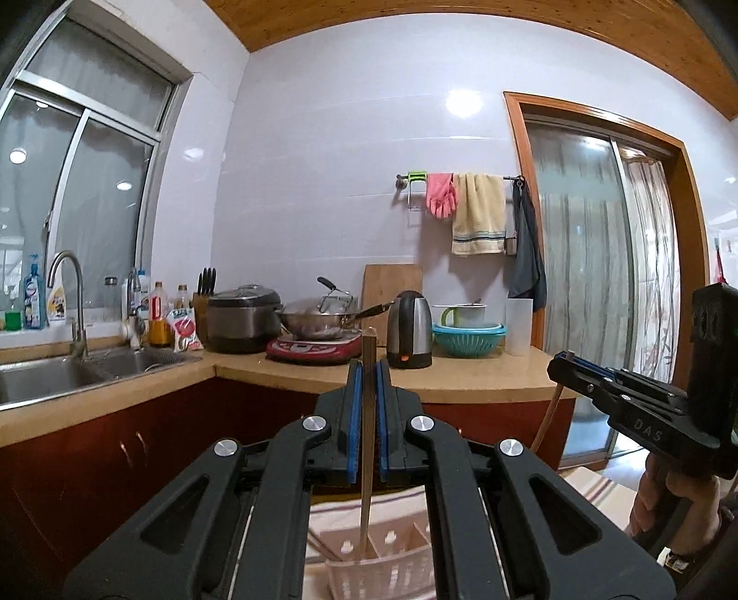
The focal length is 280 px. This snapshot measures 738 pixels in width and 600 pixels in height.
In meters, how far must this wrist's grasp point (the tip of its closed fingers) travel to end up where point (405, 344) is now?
0.708

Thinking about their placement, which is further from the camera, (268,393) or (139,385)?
(268,393)

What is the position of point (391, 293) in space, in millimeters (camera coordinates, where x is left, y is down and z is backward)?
(-93, -19, -1219)

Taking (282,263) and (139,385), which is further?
(282,263)

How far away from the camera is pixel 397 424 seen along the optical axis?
81 mm

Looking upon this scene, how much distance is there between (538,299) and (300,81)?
71.08 inches

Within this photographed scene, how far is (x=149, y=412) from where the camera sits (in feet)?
1.718

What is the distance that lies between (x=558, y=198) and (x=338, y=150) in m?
1.263

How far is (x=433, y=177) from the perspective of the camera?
1116 mm

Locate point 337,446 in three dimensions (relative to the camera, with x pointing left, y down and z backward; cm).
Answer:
(0.9, 4.2, -7.2)

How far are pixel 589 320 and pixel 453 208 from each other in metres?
1.053

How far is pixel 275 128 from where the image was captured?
1.403 meters

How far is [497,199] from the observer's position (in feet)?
3.505

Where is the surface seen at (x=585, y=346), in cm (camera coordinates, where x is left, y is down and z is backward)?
(-123.2, 27.9, -127.2)

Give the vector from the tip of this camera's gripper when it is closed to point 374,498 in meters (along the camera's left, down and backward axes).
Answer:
(-0.009, 0.389, -0.361)

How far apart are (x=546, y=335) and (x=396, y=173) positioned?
1.154 meters

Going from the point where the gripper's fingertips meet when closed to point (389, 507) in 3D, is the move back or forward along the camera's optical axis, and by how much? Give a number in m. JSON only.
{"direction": "forward", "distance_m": 0.325}

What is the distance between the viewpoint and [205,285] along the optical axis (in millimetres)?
1104

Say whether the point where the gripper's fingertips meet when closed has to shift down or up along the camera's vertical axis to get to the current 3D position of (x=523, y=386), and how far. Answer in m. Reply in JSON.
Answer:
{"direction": "down", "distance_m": 0.187}

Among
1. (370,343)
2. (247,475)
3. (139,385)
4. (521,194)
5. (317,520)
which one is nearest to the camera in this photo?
(247,475)

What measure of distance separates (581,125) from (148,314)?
2.492 m

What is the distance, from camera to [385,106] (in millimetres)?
1256

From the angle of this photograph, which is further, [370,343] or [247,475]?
[370,343]

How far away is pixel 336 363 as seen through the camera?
878 millimetres

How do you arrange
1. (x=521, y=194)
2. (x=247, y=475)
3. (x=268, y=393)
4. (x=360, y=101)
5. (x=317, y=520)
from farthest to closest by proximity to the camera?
(x=360, y=101)
(x=521, y=194)
(x=268, y=393)
(x=317, y=520)
(x=247, y=475)

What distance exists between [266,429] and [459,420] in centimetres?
57.4

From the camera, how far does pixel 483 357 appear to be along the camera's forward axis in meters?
0.952
